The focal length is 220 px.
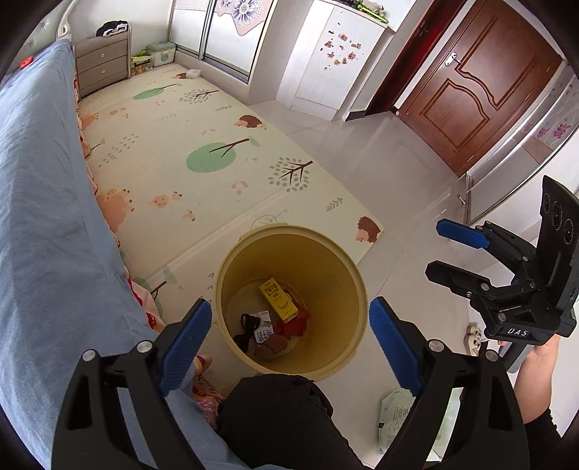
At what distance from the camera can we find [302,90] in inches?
41.36

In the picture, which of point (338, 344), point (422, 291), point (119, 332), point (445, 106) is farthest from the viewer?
point (445, 106)

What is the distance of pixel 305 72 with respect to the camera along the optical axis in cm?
95.1

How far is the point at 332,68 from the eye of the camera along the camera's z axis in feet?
2.990

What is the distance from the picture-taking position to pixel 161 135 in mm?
764

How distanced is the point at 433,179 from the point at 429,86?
0.994 metres

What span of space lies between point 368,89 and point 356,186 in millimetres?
778

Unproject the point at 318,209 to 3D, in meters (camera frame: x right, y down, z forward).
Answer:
(0.107, -0.124, 0.836)

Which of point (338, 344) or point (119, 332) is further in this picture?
point (338, 344)

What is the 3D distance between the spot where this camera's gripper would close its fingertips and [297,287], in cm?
48.7

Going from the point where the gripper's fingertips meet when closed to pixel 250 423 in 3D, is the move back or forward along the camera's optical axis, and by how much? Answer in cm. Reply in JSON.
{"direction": "forward", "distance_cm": 3.7}

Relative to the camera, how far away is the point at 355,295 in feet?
1.376

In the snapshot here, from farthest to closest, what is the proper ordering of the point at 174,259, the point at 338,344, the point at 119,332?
the point at 174,259 → the point at 338,344 → the point at 119,332

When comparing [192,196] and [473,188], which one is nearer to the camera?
[192,196]

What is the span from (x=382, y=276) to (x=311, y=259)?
439 mm

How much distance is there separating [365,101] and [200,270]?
1475 millimetres

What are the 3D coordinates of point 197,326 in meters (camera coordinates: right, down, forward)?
(-0.043, 0.039, 0.092)

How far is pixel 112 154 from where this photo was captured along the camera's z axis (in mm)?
644

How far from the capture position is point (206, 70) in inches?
41.30

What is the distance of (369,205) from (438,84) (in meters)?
1.662

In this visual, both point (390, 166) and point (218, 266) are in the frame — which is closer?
point (218, 266)

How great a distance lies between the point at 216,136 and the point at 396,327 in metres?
0.989

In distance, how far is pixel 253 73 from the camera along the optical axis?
88.9 centimetres

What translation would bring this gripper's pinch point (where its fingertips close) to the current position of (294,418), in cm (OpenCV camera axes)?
(0.5, 15.0, 4.8)

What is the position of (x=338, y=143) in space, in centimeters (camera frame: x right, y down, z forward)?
(26.6, -54.7, 113.4)

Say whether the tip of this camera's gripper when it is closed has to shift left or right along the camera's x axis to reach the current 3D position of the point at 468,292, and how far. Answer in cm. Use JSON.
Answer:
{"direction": "right", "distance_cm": 12.5}

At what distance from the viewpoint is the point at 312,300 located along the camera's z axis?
57.8cm
